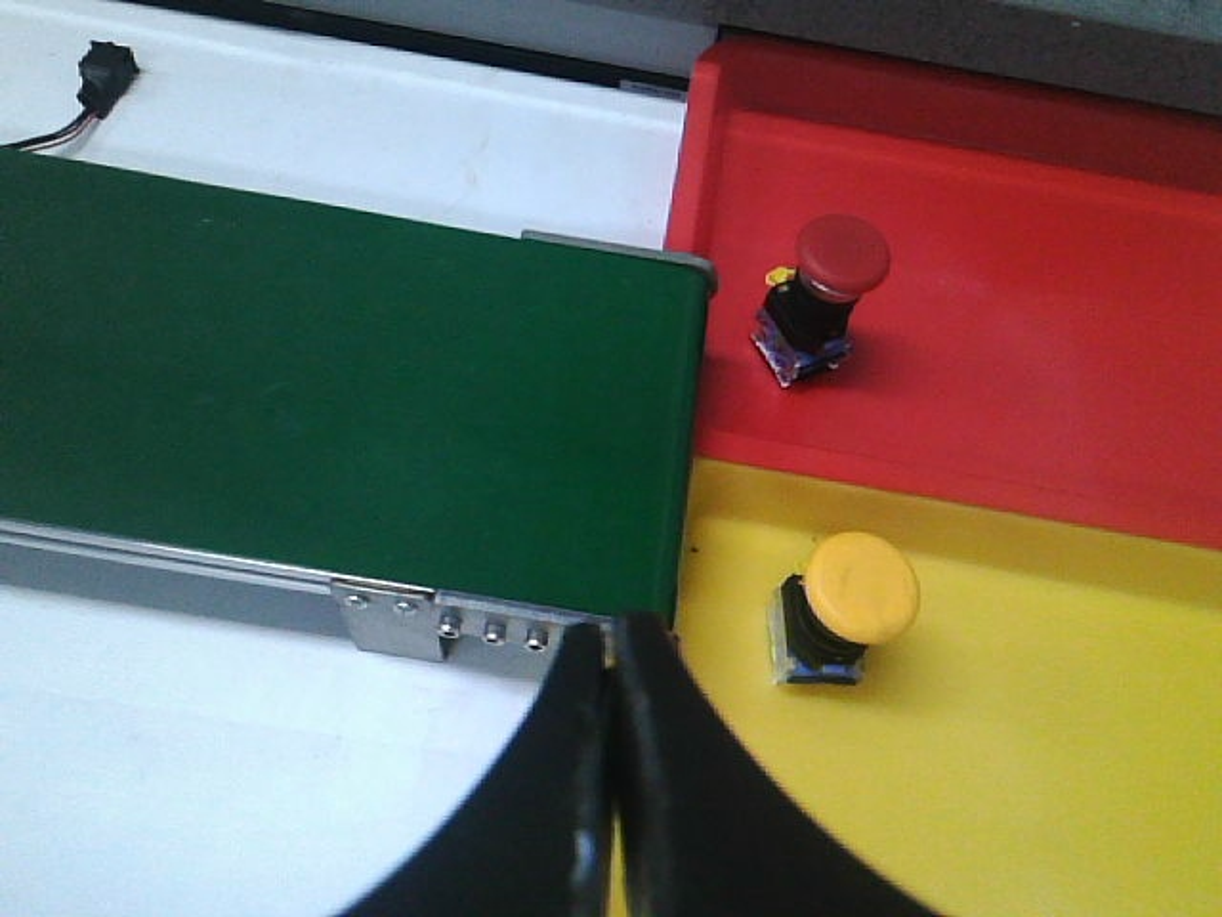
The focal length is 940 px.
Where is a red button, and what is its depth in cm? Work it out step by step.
Pixel: (842, 249)
Opposite edges: (799, 255), (888, 255)
Size in pixels = 888 - 799 = 89 px
Physical size ≈ 3.5 cm
Depth = focal length × physical size / size in pixels = 940 × 3.5 / 89 = 37.0 cm
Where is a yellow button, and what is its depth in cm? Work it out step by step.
Pixel: (863, 591)
Opposite edges: (836, 536), (887, 638)
Size in pixels = √((887 - 836)² + (638 - 536)²) = 114 px
Physical size ≈ 3.6 cm
Depth = focal length × physical size / size in pixels = 940 × 3.6 / 114 = 29.7 cm
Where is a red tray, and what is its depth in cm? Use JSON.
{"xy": [1033, 371], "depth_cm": 44.5}
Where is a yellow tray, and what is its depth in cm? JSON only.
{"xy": [1020, 763], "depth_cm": 35.5}
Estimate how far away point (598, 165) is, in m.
0.490
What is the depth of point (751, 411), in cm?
42.2
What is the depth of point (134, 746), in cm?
33.6
